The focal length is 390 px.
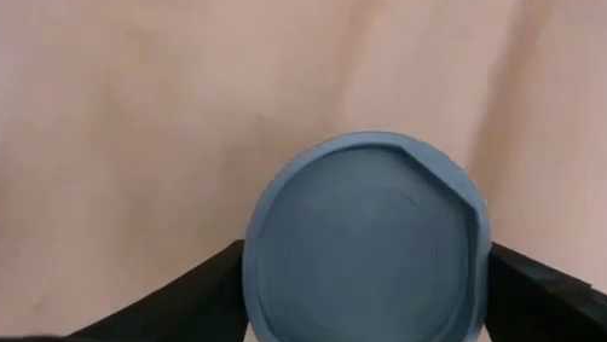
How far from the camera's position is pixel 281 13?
4.80 inches

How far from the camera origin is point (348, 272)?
96 mm

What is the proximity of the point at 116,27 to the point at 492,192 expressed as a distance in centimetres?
12.7

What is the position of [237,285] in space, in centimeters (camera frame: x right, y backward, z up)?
(-1.5, -8.9, -2.6)

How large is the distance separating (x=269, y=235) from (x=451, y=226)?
0.150ft

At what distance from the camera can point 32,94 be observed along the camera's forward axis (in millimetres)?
118

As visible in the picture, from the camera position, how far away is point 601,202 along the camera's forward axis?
12.7 cm

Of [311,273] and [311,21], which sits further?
[311,21]

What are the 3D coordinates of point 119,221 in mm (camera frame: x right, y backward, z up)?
(-54, -118, -15)

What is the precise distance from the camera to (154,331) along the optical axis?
0.060m

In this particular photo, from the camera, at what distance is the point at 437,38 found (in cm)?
12.4

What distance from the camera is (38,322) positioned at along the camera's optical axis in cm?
11.7

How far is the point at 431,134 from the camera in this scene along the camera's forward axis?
124 mm

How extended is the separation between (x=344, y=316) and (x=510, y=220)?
0.069 metres

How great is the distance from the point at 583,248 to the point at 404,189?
0.264 feet

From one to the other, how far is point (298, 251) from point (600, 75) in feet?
0.394

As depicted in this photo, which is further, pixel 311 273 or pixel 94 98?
pixel 94 98

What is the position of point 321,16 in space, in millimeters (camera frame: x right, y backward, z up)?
(6, -122, 48)

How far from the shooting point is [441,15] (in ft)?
0.409

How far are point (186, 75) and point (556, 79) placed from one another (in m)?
0.120
